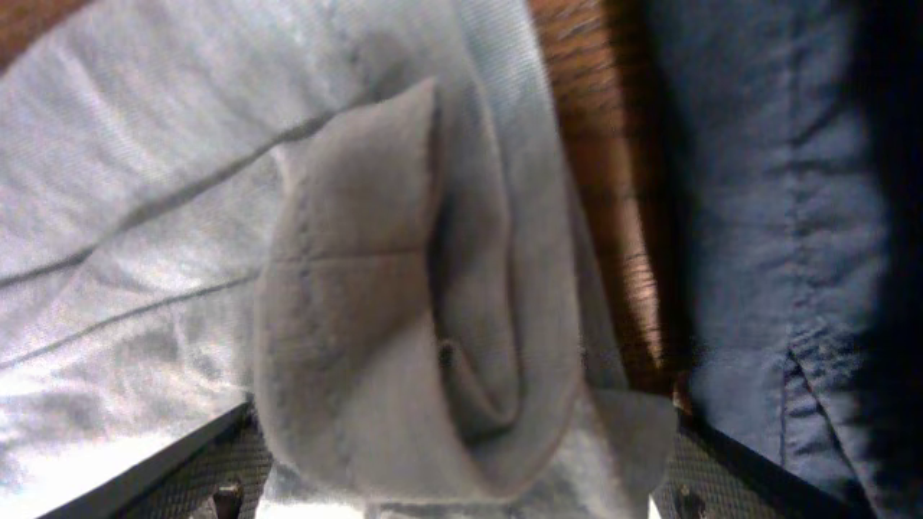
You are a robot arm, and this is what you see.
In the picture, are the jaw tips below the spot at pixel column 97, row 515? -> No.
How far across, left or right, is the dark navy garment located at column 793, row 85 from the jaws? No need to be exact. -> Right 4 centimetres.
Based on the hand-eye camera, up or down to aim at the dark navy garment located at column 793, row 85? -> Up.
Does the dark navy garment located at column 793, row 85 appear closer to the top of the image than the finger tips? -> Yes.
